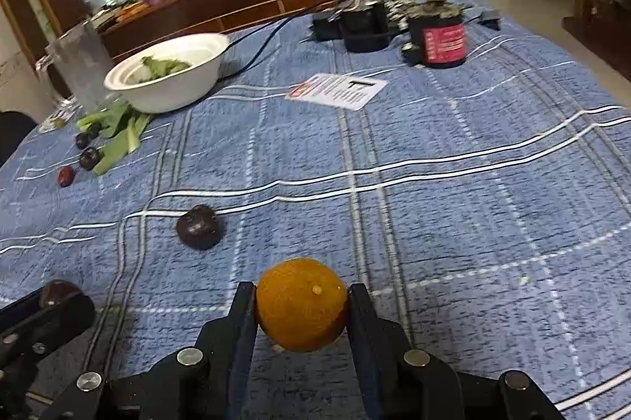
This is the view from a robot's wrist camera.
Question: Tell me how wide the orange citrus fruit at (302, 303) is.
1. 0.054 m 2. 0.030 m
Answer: 2

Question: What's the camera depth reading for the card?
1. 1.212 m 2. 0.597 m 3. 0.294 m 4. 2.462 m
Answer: 3

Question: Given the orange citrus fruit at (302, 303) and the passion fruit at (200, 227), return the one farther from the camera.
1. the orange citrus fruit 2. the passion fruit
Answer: 2

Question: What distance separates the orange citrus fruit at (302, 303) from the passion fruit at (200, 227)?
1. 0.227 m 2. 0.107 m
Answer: 2

